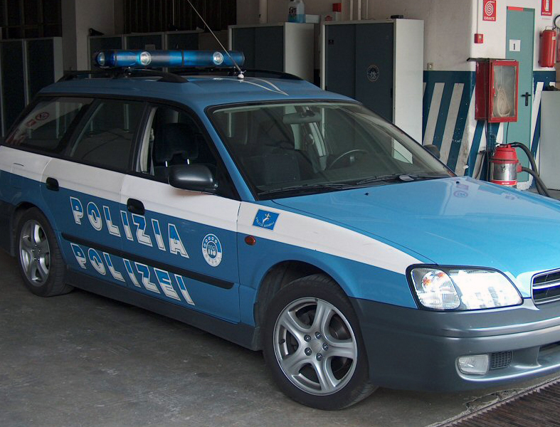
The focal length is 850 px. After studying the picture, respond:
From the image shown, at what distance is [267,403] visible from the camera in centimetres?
416

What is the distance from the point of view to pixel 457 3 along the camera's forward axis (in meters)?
9.81

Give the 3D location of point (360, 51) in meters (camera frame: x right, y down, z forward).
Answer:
(0.95, -1.90, 10.07)

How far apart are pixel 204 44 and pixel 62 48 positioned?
12.9 ft

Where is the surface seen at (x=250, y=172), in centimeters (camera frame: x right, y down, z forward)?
(-15, -21, 442)

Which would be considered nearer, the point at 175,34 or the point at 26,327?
the point at 26,327

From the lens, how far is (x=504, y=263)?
3603mm

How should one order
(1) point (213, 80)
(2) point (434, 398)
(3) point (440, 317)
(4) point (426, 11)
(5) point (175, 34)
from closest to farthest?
(3) point (440, 317)
(2) point (434, 398)
(1) point (213, 80)
(4) point (426, 11)
(5) point (175, 34)

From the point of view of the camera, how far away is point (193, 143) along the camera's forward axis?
4.85 metres

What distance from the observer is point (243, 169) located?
14.5 ft

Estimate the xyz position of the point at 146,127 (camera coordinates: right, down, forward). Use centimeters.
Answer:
(-78, -51, 504)

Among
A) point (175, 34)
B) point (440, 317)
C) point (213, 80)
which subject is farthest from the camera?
point (175, 34)

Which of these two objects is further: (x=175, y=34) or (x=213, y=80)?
(x=175, y=34)

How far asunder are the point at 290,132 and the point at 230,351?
130cm

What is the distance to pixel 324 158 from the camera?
4.72 meters

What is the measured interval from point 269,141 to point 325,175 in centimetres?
36

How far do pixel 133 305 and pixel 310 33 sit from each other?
6.33 metres

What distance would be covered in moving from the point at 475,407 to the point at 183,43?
10.1 m

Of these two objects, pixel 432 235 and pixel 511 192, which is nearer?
pixel 432 235

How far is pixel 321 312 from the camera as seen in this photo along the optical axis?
12.8 feet

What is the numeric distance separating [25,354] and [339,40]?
650cm

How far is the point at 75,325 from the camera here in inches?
213

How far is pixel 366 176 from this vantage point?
4.67 meters
